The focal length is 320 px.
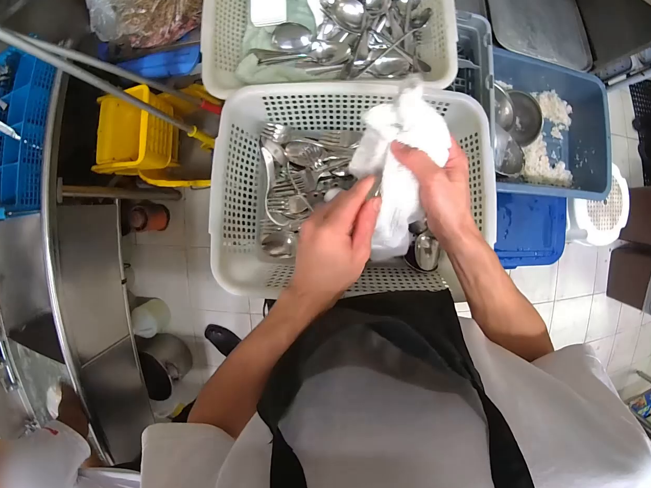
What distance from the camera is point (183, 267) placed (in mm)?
1489

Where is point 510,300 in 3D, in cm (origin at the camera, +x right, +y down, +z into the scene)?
(21.4, 7.0, 33.2)

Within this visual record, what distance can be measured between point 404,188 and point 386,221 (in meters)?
0.052

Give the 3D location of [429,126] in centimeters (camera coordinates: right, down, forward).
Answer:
(10.6, -12.1, 30.6)

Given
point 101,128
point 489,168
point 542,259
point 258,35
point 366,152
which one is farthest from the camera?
point 542,259

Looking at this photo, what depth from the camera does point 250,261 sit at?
0.500m

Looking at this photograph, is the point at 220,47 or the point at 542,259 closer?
the point at 220,47

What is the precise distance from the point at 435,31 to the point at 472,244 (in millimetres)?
355

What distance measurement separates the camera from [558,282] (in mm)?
1351

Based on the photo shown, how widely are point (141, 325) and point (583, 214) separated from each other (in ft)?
6.032

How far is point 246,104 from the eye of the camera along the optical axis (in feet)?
1.425

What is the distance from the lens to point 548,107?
777mm

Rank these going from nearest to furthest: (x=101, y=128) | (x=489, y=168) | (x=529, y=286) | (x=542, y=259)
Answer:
1. (x=489, y=168)
2. (x=101, y=128)
3. (x=542, y=259)
4. (x=529, y=286)

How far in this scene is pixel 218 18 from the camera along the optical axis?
0.424 metres

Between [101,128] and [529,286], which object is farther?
[529,286]

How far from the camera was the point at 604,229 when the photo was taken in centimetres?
84.2

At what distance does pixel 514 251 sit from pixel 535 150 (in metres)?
0.329

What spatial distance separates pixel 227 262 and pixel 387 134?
0.275m

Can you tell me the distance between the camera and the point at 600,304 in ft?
4.403

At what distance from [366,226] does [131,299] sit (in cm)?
153.0

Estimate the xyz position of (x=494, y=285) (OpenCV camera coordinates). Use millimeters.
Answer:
(191, 50, 330)

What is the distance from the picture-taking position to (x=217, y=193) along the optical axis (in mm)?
424

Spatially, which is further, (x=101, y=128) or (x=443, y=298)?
(x=101, y=128)
